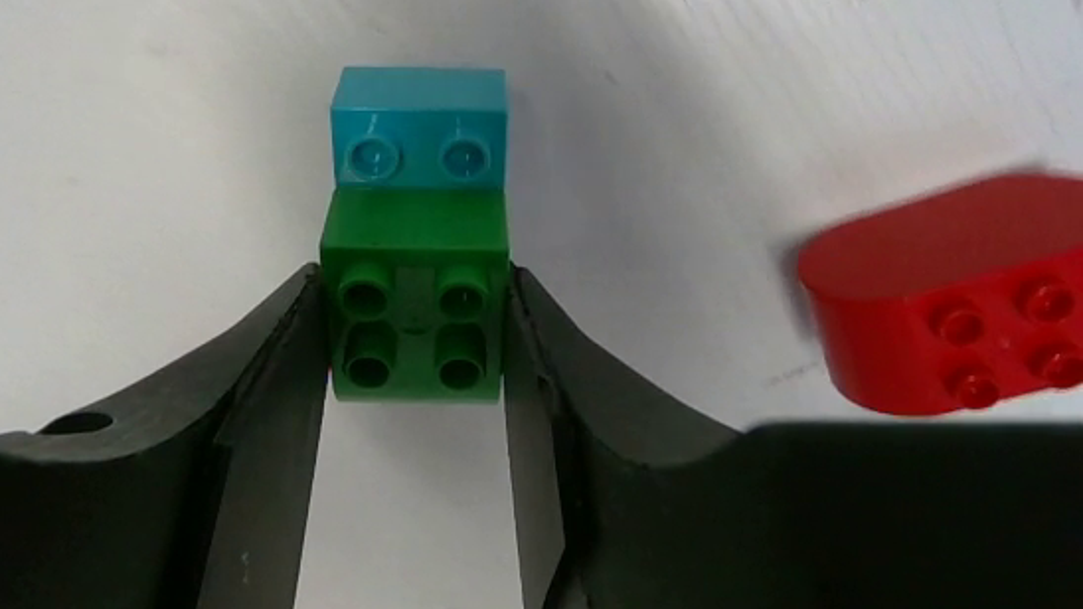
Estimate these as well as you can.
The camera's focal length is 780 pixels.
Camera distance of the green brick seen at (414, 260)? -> 0.129 meters
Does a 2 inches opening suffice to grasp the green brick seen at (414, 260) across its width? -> yep
